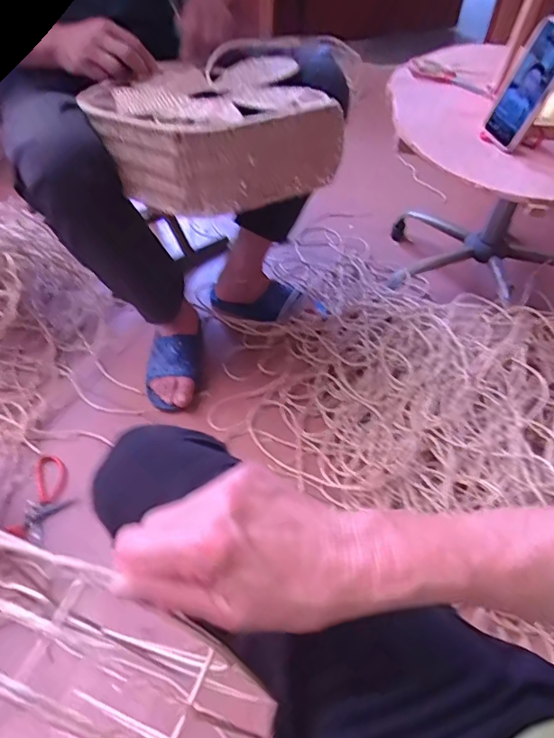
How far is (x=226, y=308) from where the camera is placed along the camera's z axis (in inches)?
43.79

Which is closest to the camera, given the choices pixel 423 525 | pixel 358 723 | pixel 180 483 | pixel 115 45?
pixel 423 525

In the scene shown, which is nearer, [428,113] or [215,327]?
[428,113]

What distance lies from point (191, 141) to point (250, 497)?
503mm

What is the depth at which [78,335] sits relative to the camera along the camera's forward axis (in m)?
1.047

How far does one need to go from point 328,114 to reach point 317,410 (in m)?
0.498

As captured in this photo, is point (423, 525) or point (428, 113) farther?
point (428, 113)

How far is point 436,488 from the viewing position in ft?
2.610

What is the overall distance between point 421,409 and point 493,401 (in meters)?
0.110

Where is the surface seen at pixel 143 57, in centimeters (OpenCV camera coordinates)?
(-19.7, -46.1, 75.1)

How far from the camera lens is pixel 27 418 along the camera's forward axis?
0.919m

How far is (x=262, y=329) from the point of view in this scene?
1.048 meters

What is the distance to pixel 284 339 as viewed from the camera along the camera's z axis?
1.044m

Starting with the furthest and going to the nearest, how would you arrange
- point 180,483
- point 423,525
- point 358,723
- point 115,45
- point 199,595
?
point 115,45
point 180,483
point 358,723
point 423,525
point 199,595

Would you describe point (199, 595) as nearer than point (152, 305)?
Yes

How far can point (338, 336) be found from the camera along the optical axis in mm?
1036

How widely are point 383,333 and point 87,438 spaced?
23.12 inches

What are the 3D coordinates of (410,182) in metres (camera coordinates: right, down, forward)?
(0.386, -0.540, 1.471)

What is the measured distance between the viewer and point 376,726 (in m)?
0.332

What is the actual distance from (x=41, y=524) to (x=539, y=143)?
1.002 m

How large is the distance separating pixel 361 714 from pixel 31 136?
0.667 meters

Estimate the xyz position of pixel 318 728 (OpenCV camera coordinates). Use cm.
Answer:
(2.8, 24.3, 34.3)

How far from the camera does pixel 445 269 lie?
120.4 centimetres
